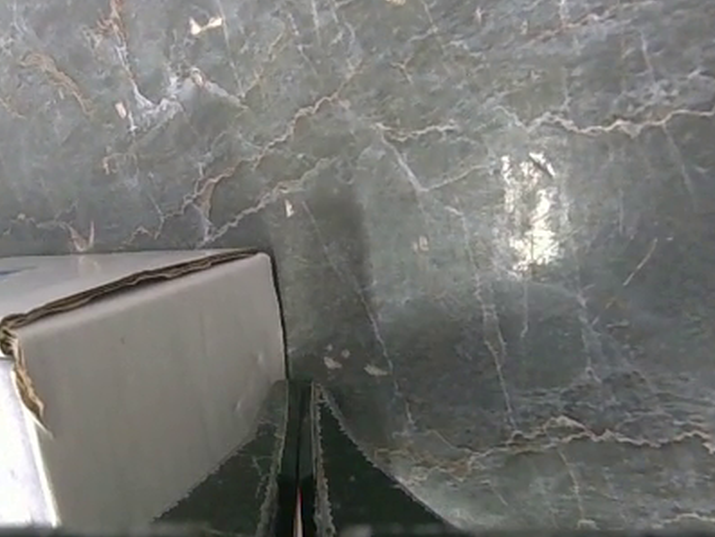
Prompt: What's the z-distance of the spot at x=355, y=431 from the camera? Round it. Tell me briefly.
Response: Approximately 15 centimeters.

Prompt: Which one is farther, camera-wise: the spot at x=660, y=420 or the spot at x=245, y=278? Tell me briefly.
Response: the spot at x=245, y=278

Prompt: please estimate depth for the spot at x=168, y=224
Round it. Answer in a sentence.
Response: The camera is 16 centimeters from the spot at x=168, y=224.

Prompt: Along the viewing direction, how far away is the spot at x=440, y=24? Round it. Answer in a sentence.
Response: I'd say 12 centimeters.

Prompt: What's the depth to the spot at x=582, y=285? Round it. Answer in a sentence.
Response: It's about 11 centimeters away.

